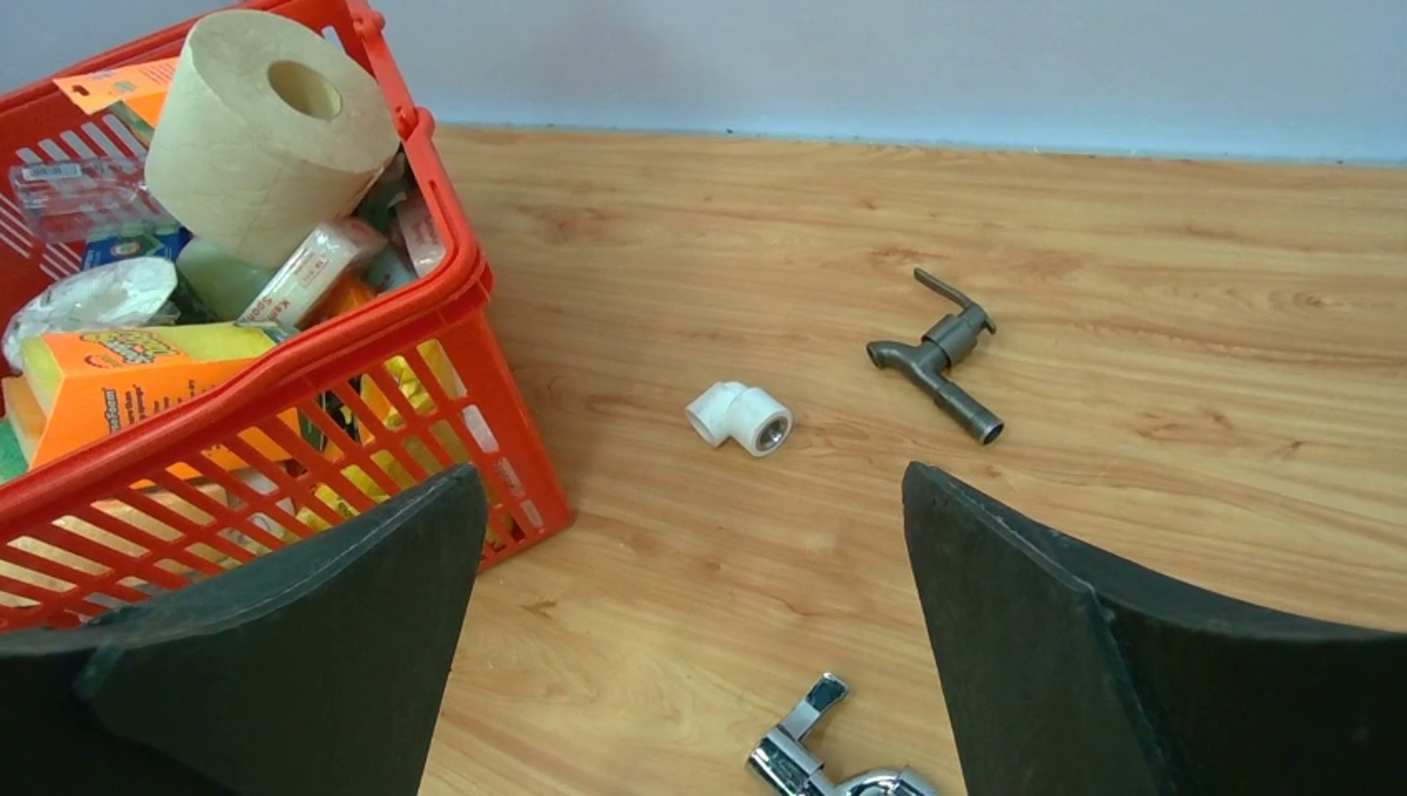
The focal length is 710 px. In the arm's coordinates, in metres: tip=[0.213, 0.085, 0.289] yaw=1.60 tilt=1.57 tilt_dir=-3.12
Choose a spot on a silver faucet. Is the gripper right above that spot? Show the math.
Silver faucet: pixel (783, 762)
Where the gripper would land: (783, 762)
Offset right in the picture ≈ 0.000 m
Offset up in the picture ≈ 0.000 m
Picture right, in the arm's axes = (cos(yaw), sin(yaw)) = (cos(1.60), sin(1.60)) = (-0.029, 1.000)
Picture up, in the arm's axes = (-sin(yaw), cos(yaw)) = (-1.000, -0.029)
Move = offset right × picture right + offset up × picture up = 0.000 × (-0.029, 1.000) + 0.000 × (-1.000, -0.029) = (0.000, 0.000) m
Target = tip + move = (0.213, 0.085) + (0.000, 0.000) = (0.213, 0.085) m
Length of the move = √(0.000² + 0.000²) = 0.000 m
Lined up (within 0.02 m)? 0.000 < 0.02, so yes
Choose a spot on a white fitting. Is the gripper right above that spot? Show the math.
White fitting: pixel (735, 410)
Where the gripper would land: (783, 762)
Offset right in the picture ≈ -0.014 m
Offset up in the picture ≈ 0.209 m
Picture right, in the arm's axes = (cos(yaw), sin(yaw)) = (cos(1.60), sin(1.60)) = (-0.029, 1.000)
Picture up, in the arm's axes = (-sin(yaw), cos(yaw)) = (-1.000, -0.029)
Move = offset right × picture right + offset up × picture up = -0.014 × (-0.029, 1.000) + 0.209 × (-1.000, -0.029) = (-0.209, -0.020) m
Target = tip + move = (0.213, 0.085) + (-0.209, -0.020) = (0.004, 0.065) m
Length of the move = √((-0.209)² + (-0.020)²) = 0.210 m
Lined up (within 0.02 m)? 0.210 ≥ 0.02, so no
